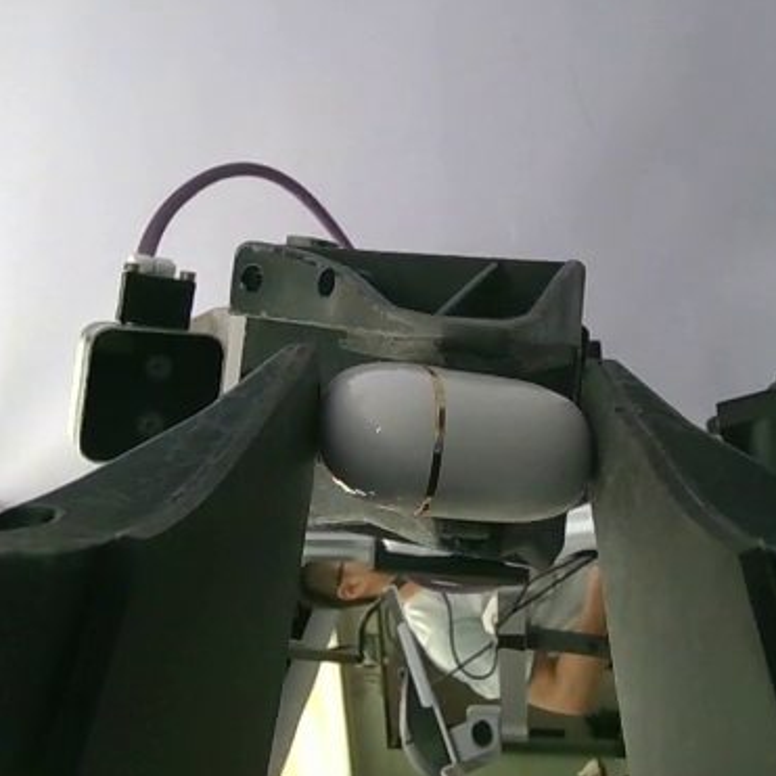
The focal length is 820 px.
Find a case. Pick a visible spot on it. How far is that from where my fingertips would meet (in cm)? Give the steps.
Where the fingertips would meet: pixel (452, 380), depth ≈ 14.9 cm
Case: pixel (457, 438), depth ≈ 12.4 cm
Ahead = object depth - fingertip depth = 12.4 - 14.9 = -2.5 cm
Right of the fingertips ≈ 0.1 cm
Down from the fingertips ≈ 0.6 cm
Straight-line distance = √(ahead² + right² + down²) = √((-2.5)² + 0.1² + 0.6²) = 2.6 cm
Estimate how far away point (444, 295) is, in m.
0.218
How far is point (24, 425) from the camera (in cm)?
84.0
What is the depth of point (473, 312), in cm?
19.1
